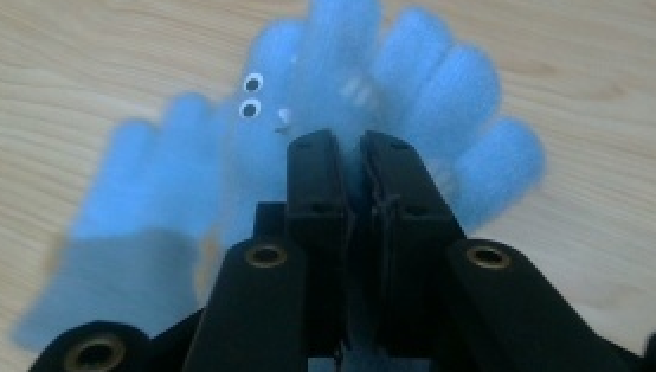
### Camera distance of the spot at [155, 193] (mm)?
218 mm.

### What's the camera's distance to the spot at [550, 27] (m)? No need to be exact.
0.27 m.

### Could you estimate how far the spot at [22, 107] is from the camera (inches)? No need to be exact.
9 in.

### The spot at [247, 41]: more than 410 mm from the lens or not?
No.

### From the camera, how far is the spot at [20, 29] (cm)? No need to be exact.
26 cm.

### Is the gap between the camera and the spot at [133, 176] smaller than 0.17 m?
No.

